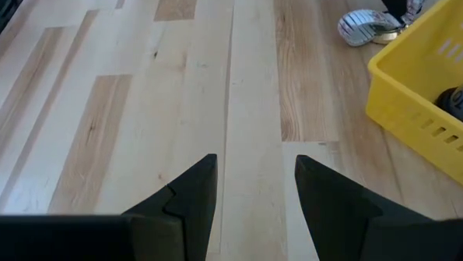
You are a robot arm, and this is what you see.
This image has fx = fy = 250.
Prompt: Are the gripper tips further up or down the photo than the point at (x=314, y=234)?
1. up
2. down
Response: 1

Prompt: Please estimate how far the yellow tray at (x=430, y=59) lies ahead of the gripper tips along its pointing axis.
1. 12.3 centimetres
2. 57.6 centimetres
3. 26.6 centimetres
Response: 1

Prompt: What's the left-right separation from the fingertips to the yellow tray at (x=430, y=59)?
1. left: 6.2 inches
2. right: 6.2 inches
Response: 2

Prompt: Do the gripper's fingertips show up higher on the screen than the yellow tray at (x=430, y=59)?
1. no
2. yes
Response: 1

